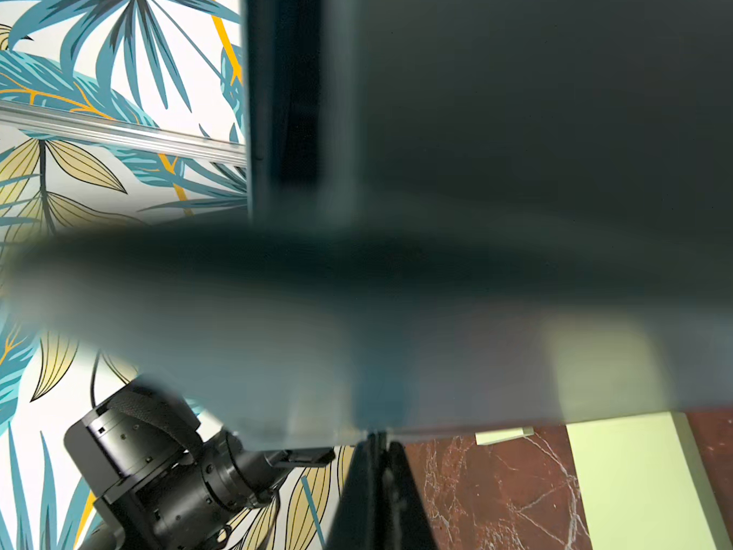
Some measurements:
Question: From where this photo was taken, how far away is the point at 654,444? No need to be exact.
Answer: 20cm

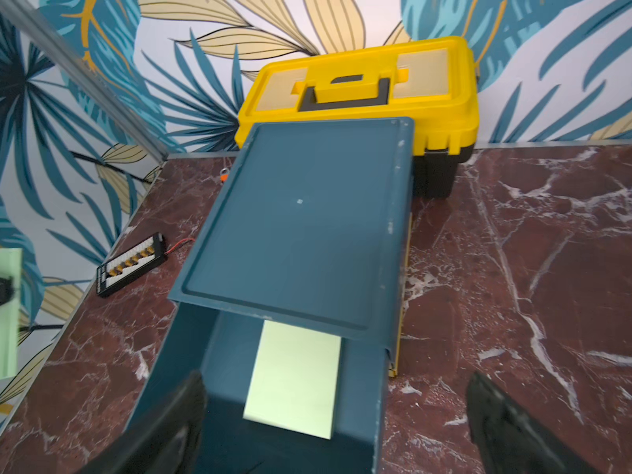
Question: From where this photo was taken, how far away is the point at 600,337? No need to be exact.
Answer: 31cm

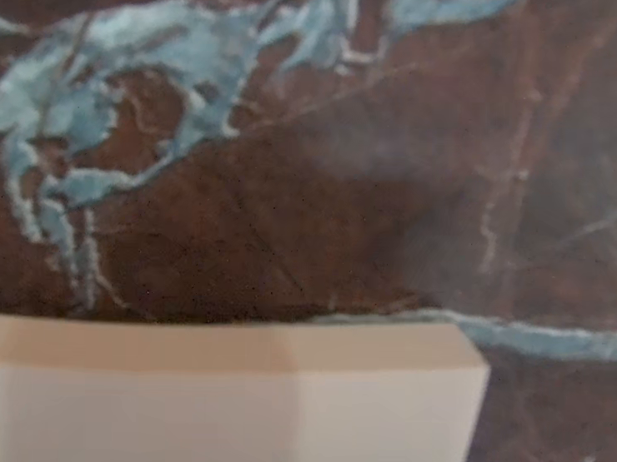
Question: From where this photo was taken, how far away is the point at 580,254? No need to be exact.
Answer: 9cm

